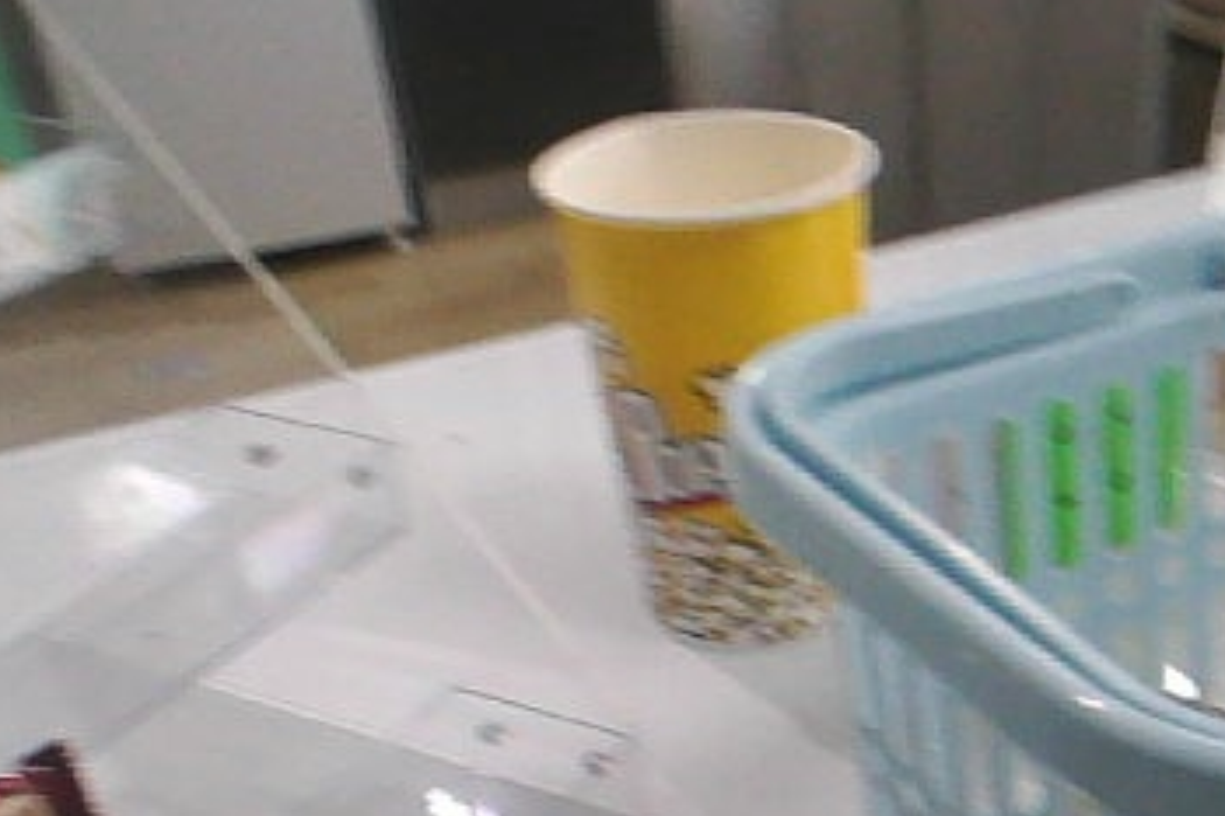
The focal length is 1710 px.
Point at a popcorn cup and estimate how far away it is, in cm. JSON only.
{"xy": [715, 225], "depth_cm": 56.6}
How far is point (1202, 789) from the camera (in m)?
0.28
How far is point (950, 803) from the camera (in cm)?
41.2
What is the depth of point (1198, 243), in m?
0.48
